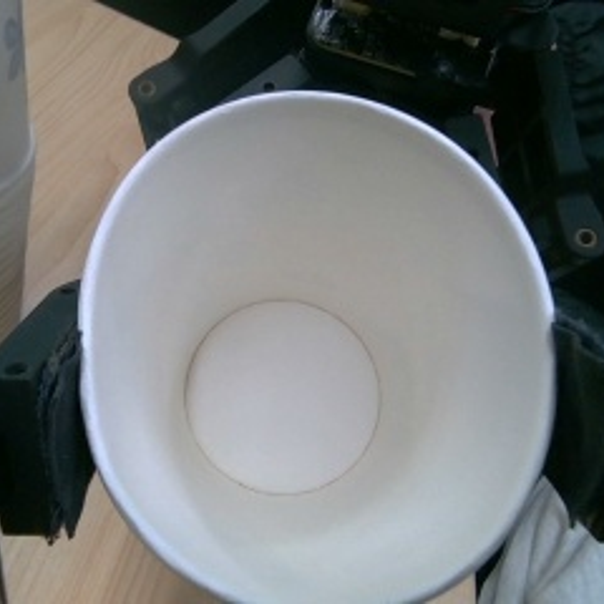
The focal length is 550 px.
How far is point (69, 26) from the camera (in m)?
0.44
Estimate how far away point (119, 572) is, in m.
0.20
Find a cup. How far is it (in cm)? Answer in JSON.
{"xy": [280, 313], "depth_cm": 13.5}
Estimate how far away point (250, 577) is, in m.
0.07
